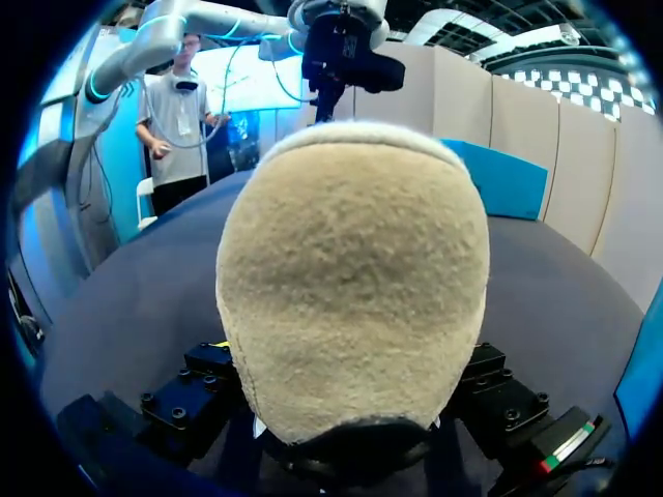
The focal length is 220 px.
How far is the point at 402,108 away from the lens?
4.832 feet

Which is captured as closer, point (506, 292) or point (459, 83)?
point (506, 292)

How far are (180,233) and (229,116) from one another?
2005 millimetres

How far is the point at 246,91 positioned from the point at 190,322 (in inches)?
76.15

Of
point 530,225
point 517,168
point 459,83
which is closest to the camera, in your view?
point 517,168

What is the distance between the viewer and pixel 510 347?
0.121 metres

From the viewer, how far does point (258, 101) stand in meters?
1.394

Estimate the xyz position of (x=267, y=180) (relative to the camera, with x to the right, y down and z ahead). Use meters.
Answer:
(-0.018, -0.018, 0.047)

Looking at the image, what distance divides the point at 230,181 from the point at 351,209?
75.5cm

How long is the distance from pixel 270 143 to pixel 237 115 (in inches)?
19.11

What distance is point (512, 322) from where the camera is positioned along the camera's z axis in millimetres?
142

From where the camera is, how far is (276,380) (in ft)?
0.164

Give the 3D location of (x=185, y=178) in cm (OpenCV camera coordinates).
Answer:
(-85.5, -40.9, 88.7)

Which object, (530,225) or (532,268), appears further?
(530,225)

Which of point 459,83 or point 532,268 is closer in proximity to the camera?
point 532,268

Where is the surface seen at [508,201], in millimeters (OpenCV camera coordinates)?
(358, -118, 374)

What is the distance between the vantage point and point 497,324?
0.143m

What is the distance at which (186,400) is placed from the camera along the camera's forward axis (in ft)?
0.138

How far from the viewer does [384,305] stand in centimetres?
4.9

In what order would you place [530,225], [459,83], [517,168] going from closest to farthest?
[517,168]
[530,225]
[459,83]

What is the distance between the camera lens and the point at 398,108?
1482 mm

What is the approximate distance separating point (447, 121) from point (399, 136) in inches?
78.13

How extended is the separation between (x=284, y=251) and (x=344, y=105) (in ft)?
6.532
